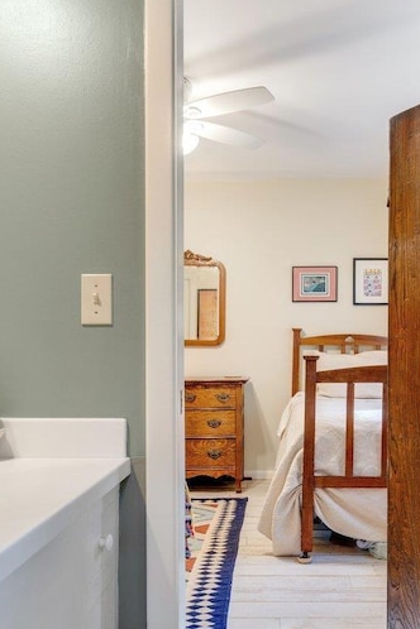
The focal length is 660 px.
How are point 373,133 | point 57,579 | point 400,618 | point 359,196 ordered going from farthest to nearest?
point 359,196 → point 373,133 → point 400,618 → point 57,579

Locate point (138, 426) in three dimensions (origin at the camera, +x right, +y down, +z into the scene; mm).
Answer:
(-168, 269, 1604)

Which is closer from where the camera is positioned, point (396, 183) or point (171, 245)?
point (171, 245)

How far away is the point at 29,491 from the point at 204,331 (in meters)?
4.24

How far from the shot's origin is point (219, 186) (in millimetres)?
5523

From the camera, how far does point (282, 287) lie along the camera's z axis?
5.41 metres

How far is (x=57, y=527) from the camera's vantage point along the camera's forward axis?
1102 millimetres

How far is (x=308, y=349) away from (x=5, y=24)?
4.05 m

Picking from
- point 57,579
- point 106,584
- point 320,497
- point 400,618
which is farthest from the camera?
point 320,497

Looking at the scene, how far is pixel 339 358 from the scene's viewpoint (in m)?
5.13

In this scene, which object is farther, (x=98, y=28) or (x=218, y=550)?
(x=218, y=550)

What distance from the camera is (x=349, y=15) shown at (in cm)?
273

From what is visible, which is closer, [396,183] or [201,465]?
[396,183]

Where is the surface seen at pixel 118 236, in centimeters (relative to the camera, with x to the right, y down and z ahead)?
(-21, -18, 161)

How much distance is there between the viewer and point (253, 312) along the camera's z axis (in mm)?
5437

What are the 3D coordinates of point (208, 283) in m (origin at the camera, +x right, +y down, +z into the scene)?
(0.00, -0.25, 5.45)

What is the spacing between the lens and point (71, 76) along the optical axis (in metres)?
1.63

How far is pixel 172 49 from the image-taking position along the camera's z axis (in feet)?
5.25

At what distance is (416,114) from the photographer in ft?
6.64

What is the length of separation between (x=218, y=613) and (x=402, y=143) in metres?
1.90

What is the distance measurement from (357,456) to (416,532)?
4.59 ft

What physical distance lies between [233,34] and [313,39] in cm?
36

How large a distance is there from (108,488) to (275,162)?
395 cm
